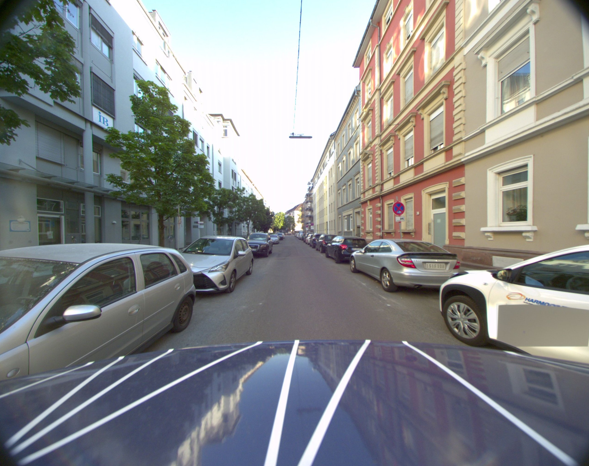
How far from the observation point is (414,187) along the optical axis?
1127cm

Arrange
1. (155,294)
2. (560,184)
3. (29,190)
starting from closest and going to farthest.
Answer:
1. (155,294)
2. (560,184)
3. (29,190)

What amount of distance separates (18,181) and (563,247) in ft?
52.0

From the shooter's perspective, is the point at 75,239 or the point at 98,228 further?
the point at 98,228

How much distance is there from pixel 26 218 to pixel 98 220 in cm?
397

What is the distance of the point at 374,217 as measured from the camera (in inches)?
641

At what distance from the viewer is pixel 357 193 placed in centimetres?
2122

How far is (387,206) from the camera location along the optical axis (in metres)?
14.7

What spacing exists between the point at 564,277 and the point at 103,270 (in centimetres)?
465

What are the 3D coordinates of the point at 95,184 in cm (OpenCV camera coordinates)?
(-1029, -250, 1109)

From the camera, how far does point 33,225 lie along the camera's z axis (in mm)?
8287

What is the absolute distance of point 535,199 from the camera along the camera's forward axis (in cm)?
570

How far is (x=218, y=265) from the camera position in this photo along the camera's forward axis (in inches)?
217

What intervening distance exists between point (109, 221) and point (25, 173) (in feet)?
16.7

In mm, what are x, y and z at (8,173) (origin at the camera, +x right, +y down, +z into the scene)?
(-9073, -1871, 6823)

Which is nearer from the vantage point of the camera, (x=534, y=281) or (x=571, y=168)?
(x=534, y=281)

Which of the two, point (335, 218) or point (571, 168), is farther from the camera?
point (335, 218)

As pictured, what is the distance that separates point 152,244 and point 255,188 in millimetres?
48167

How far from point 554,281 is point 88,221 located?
1424 cm

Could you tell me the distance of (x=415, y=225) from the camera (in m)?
11.2

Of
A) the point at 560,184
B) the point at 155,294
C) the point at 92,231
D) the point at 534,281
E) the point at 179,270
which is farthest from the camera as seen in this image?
the point at 92,231

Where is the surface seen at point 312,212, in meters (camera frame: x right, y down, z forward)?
(5.67, -6.31, 65.53)

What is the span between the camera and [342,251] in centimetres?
1028
